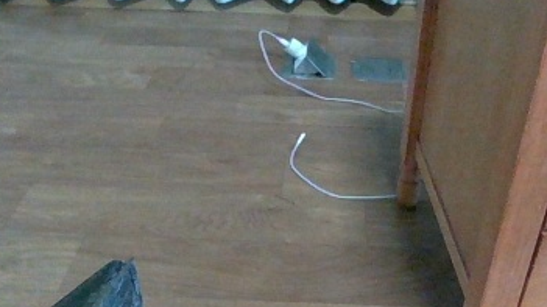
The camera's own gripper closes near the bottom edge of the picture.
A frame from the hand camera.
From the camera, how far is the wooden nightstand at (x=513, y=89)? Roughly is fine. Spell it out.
forty-nine centimetres
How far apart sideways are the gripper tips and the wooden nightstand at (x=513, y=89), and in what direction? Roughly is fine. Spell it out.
right by fourteen centimetres
